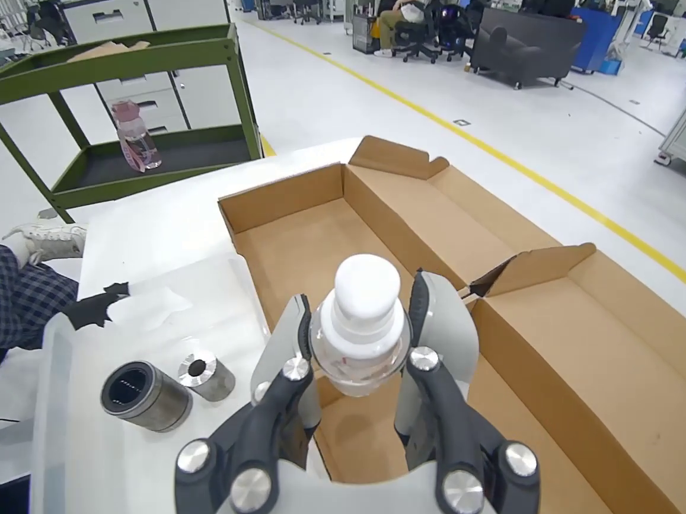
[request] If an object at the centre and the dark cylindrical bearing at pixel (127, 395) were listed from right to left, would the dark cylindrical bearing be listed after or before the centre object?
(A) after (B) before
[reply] A
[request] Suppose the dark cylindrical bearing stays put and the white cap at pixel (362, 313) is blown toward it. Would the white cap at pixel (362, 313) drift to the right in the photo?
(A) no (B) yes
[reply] A
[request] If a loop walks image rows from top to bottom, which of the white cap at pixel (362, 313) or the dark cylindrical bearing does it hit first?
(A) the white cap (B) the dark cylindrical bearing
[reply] A
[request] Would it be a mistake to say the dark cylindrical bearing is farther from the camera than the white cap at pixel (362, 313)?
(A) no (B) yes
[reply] A
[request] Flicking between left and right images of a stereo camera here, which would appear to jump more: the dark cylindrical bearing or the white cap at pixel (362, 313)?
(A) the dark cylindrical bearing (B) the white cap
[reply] B
